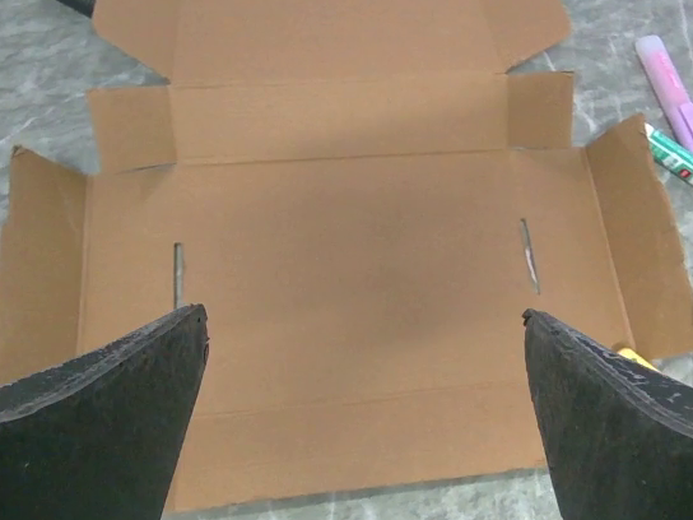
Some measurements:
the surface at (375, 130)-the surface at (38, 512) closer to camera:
The surface at (38, 512)
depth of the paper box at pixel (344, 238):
40.7 centimetres
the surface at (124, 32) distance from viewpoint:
41.6 centimetres
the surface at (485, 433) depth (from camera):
36.6 centimetres
